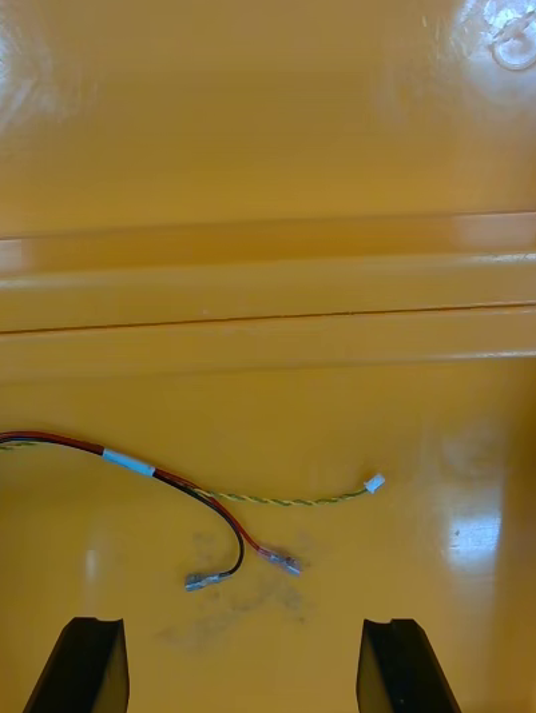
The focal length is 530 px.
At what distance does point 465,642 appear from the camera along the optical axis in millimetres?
269

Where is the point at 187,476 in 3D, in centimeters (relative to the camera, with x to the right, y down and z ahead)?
(-3.5, 5.2, 22.8)

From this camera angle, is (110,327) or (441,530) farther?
(441,530)

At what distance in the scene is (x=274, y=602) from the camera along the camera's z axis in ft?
0.830

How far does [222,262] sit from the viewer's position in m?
0.140

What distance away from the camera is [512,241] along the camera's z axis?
157mm

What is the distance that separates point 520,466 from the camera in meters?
0.238

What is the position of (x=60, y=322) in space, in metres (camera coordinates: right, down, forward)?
(-0.055, -0.009, 0.138)

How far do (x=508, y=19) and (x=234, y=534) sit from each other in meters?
0.224

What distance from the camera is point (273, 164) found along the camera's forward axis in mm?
190

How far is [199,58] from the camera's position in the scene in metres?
0.178

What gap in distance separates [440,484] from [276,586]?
92 millimetres

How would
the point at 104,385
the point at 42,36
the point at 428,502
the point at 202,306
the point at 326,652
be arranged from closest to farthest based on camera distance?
the point at 202,306 < the point at 42,36 < the point at 104,385 < the point at 428,502 < the point at 326,652

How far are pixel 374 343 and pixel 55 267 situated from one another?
0.090 metres

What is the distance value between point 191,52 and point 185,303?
0.095m

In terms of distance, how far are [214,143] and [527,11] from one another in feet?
0.367

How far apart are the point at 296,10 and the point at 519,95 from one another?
3.24 inches

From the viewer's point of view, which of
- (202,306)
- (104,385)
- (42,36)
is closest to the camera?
(202,306)

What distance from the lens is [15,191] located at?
0.615 ft

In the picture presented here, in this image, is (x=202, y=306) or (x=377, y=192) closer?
(x=202, y=306)

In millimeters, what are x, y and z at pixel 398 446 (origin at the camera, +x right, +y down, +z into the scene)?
(57, 39, 230)

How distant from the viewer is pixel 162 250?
6.40 inches

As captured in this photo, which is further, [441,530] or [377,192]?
[441,530]
